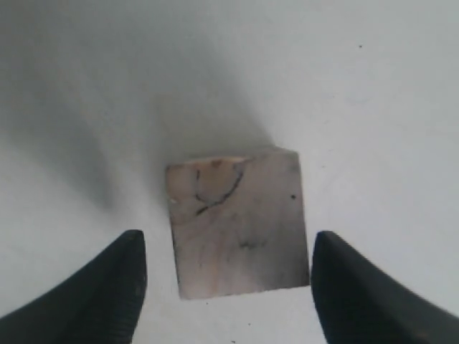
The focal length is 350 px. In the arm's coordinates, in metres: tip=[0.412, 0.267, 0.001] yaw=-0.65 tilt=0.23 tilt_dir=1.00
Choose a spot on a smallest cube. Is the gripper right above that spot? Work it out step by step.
Smallest cube: at (238, 229)
Going straight down, the gripper lands at: (226, 251)
Gap right in the picture ≈ 0.003 m
Gap up in the picture ≈ 0.013 m
Picture right, in the arm's axes = (cos(yaw), sin(yaw)) = (cos(-0.65), sin(-0.65)) = (0.796, -0.605)
Picture up, in the arm's axes = (-sin(yaw), cos(yaw)) = (0.605, 0.796)
Move = gap right × picture right + gap up × picture up = 0.003 × (0.796, -0.605) + 0.013 × (0.605, 0.796) = (0.010, 0.009) m
New position = tip + move = (0.412, 0.267) + (0.010, 0.009) = (0.422, 0.276) m
Distance to move = √(0.010² + 0.009²) = 0.013 m
Lined up (within 0.02 m)? 0.013 < 0.02, so yes
